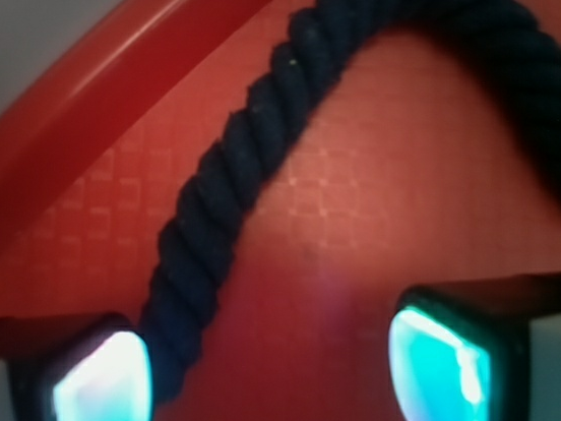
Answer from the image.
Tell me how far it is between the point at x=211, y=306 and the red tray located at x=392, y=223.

2.1 inches

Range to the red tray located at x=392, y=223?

3.7 inches

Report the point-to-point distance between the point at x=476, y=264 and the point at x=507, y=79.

2.1 inches

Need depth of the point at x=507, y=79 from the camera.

3.5 inches

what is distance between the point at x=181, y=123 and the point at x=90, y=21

1.6 inches

